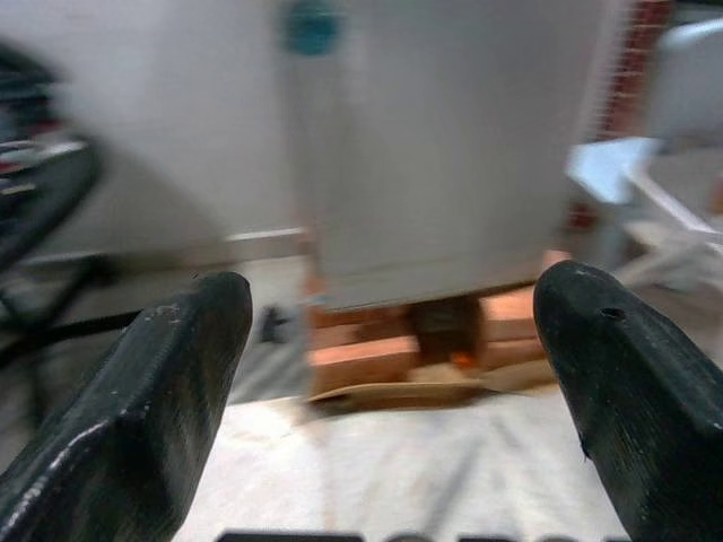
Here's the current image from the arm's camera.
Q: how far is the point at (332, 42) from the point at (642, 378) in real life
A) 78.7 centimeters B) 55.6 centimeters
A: B)
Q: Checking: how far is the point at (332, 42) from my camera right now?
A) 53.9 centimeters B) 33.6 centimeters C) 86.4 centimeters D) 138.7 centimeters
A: A)
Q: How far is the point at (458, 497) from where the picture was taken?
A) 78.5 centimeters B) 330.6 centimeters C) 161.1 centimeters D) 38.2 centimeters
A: A)
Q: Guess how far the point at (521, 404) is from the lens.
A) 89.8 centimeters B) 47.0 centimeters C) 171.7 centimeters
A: A)
